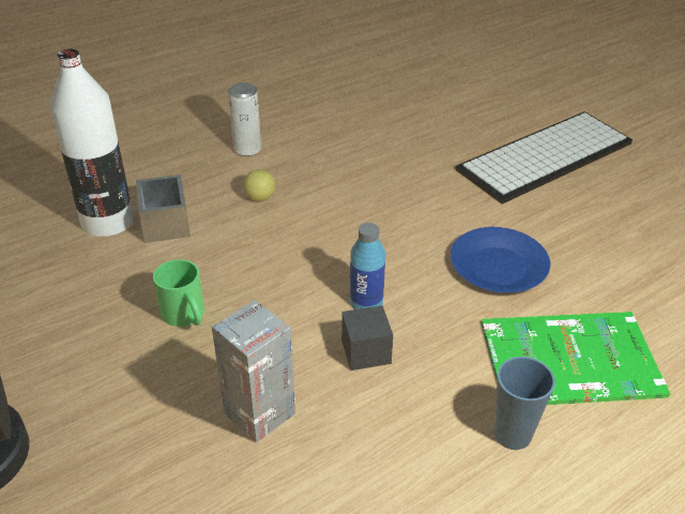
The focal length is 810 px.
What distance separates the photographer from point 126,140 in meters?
1.596

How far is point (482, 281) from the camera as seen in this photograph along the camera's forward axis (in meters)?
1.285

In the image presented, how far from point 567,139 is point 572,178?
0.109 meters

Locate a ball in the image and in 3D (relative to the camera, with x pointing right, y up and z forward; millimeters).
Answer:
[259, 185], at (-144, 124, 1413)

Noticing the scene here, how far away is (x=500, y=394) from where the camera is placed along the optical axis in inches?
39.23

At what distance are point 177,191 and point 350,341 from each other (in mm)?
478

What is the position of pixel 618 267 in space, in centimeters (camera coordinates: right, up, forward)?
(45.9, -1.7, 132.4)

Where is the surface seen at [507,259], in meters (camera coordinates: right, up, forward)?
(0.275, -0.005, 1.331)

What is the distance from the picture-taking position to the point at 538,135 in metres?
1.595

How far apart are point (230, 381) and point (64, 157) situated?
19.85 inches

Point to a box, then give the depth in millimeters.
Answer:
[255,369], 975 millimeters

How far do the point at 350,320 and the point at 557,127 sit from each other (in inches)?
28.64

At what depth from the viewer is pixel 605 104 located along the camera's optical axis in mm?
1723

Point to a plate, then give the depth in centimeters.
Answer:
(500, 259), 133.0 centimeters

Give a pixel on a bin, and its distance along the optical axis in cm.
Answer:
(163, 217), 133.9 cm

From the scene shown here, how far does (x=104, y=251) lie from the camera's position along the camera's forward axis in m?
1.348

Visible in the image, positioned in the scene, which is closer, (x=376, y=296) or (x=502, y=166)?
(x=376, y=296)

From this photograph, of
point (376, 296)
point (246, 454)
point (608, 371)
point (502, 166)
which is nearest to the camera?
point (246, 454)

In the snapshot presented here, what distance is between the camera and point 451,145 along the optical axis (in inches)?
62.85

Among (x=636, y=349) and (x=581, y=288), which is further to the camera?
(x=581, y=288)

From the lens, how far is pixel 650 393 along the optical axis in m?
1.110
